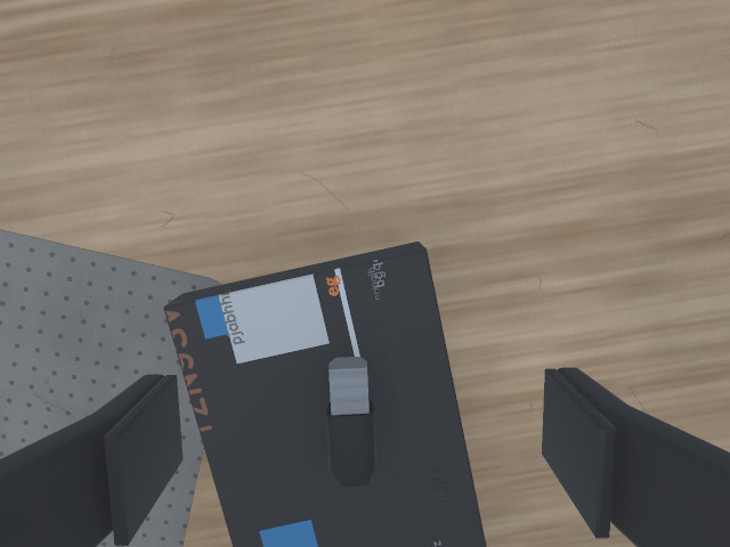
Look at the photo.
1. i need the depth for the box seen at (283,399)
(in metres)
0.210 m
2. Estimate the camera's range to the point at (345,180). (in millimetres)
223 mm
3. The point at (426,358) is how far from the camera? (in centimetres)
20.9 cm
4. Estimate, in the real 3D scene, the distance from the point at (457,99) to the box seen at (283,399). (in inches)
5.2 in
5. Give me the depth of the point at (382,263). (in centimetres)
20.2 cm
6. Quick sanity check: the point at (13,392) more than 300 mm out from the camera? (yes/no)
no
